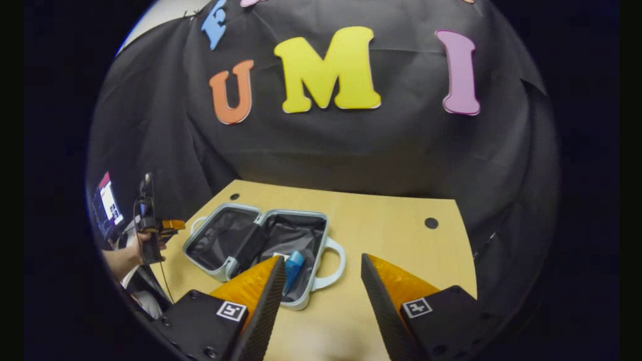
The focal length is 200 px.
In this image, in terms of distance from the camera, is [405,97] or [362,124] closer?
[405,97]

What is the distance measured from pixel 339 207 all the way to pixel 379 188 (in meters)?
0.182

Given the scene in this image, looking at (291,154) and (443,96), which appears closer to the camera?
(443,96)

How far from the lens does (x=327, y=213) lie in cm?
72.3

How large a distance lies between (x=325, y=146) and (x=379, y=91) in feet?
1.009

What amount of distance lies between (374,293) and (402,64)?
2.150 ft

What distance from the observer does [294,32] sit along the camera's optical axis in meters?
0.532

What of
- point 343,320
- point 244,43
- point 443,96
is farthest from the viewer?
point 244,43

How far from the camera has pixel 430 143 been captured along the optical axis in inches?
22.98

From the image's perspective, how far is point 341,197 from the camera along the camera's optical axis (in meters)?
0.798

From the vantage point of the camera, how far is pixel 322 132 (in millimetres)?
710

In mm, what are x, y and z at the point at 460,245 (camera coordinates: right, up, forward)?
(432, -236, 464)

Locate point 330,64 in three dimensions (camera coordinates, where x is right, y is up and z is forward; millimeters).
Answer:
(29, 444, 555)

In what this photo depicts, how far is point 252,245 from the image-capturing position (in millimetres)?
538

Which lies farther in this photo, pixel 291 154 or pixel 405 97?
pixel 291 154

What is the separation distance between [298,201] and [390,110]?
53.9 cm

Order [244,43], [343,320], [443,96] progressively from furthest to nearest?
[244,43]
[443,96]
[343,320]

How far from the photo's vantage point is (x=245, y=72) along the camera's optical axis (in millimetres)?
693

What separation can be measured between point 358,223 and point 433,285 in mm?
349

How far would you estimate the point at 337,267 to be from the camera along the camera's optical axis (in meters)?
0.488

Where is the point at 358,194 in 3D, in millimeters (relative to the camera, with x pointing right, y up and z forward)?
(158, -67, 805)

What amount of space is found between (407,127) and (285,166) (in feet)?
1.813

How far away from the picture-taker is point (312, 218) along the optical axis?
0.611 metres
